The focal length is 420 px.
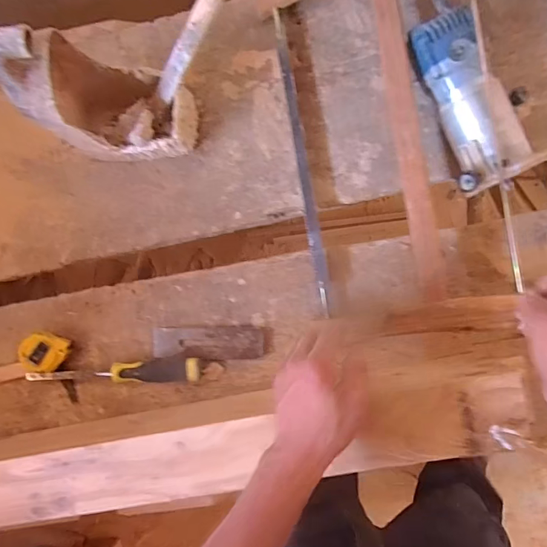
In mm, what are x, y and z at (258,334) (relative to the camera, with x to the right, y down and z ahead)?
(-22, 85, 573)

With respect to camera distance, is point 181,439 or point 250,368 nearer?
point 181,439

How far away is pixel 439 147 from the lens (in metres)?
0.569

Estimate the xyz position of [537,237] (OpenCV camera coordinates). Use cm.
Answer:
(34.4, -4.5, 56.1)

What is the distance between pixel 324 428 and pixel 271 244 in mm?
930

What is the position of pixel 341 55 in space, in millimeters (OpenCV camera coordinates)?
(90, -288, 584)

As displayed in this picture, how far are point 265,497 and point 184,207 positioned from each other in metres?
0.400

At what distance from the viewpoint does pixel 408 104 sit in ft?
1.683

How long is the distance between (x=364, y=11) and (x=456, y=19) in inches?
5.29

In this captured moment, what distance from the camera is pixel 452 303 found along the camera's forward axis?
490 mm

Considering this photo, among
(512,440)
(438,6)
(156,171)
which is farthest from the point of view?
(156,171)

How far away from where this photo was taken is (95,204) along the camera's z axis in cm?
61.3

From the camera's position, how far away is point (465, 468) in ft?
3.492

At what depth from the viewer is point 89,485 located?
47.2 centimetres

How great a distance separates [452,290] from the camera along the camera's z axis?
0.551 m

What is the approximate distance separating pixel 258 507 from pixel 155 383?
0.953 feet

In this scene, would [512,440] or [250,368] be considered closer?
[512,440]

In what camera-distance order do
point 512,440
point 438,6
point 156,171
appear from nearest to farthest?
point 512,440, point 438,6, point 156,171

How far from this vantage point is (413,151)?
0.504 m

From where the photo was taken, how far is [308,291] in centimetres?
57.9

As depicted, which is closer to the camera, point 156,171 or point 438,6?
point 438,6

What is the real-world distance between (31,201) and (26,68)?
10.35 inches

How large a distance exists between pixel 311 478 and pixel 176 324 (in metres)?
0.311
